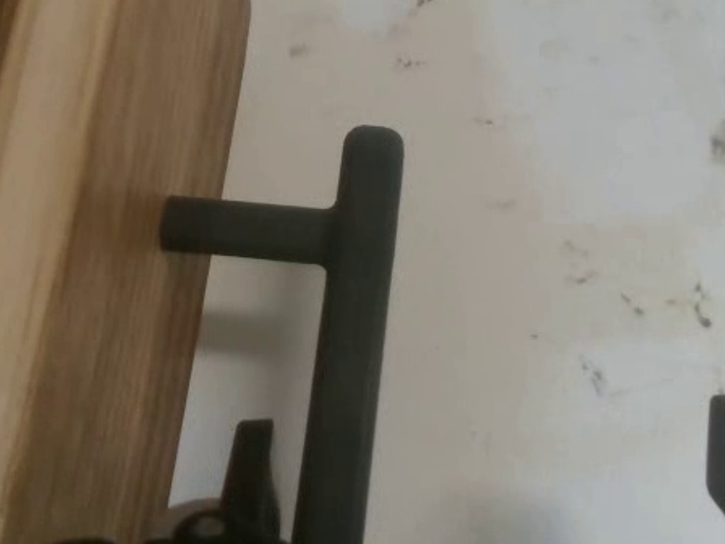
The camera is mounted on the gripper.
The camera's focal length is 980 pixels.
How far does the black bar handle near x=351, y=355 lie from the point of view of this shot? Report lengths in mm. -> I'd say 216 mm.
Which object lies further away from the lens, the surface at x=169, y=141 or the surface at x=523, y=206? -> The surface at x=523, y=206 is the more distant one.
Depth to the surface at x=407, y=238, please. Report lengths in mm. -> The camera is 297 mm from the surface at x=407, y=238.
Which sits in front relative to the camera, the surface at x=169, y=465 or the surface at x=135, y=21? -> The surface at x=135, y=21, by the look of it.
What's the distance from my viewpoint to the surface at x=604, y=321? Report lengths in mm. -> The camera is 286 mm from the surface at x=604, y=321.
